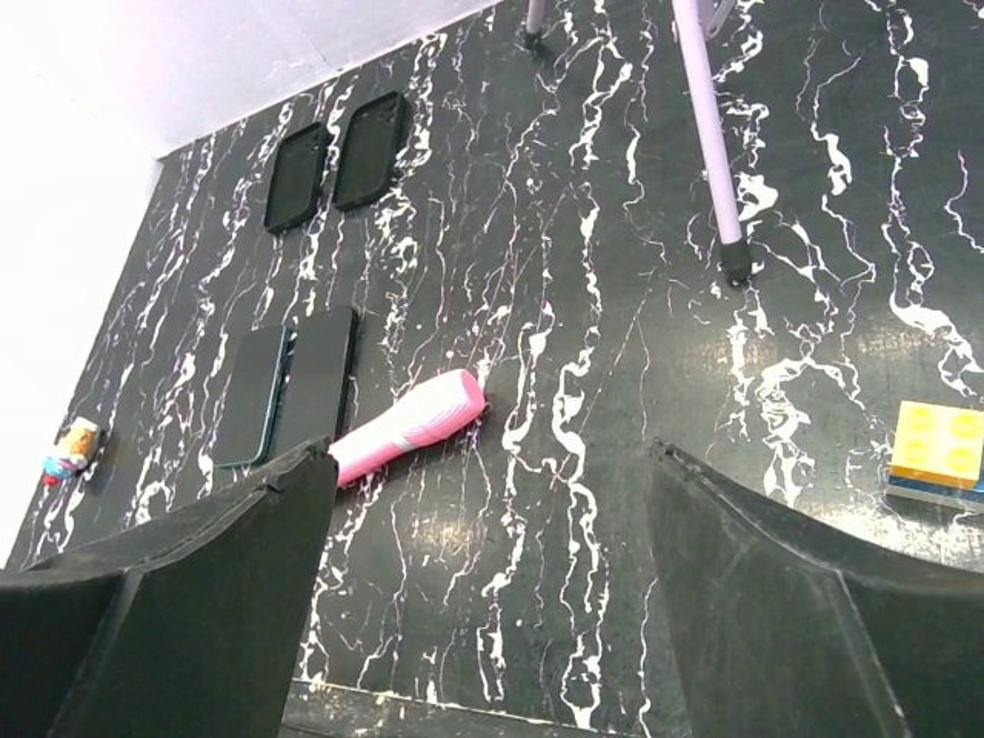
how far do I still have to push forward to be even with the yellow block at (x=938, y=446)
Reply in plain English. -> The approach depth from the fingertips to the yellow block at (x=938, y=446) is about 6.6 centimetres.
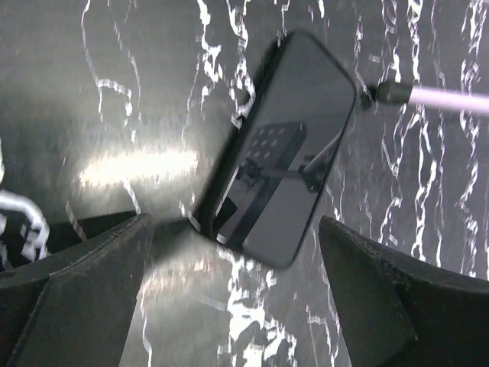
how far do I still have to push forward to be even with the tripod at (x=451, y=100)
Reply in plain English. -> The approach depth from the fingertips to the tripod at (x=451, y=100) is about 11.2 centimetres.
